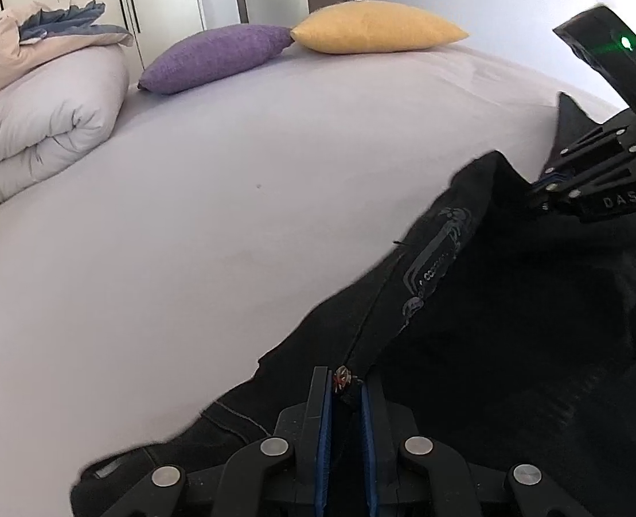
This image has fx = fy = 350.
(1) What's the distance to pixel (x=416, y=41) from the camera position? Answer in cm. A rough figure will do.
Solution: 70 cm.
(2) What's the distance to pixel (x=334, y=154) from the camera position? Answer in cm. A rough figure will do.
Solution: 44 cm.
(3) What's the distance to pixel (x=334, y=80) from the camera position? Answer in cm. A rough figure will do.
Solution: 64 cm.
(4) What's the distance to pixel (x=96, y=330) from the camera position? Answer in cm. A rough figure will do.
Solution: 29 cm.
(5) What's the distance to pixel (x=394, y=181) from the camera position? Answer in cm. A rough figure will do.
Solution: 39 cm.
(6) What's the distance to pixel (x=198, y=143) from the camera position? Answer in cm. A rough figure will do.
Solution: 53 cm.
